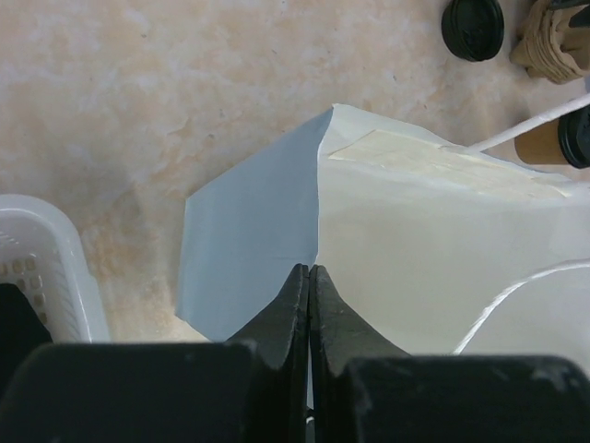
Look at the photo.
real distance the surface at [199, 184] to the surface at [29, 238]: 152 mm
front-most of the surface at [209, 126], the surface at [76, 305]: the surface at [76, 305]
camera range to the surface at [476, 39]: 512 mm
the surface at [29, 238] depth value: 299 mm
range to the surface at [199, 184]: 400 mm
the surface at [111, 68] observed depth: 368 mm
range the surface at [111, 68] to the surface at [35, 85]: 63 mm
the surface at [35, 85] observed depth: 346 mm
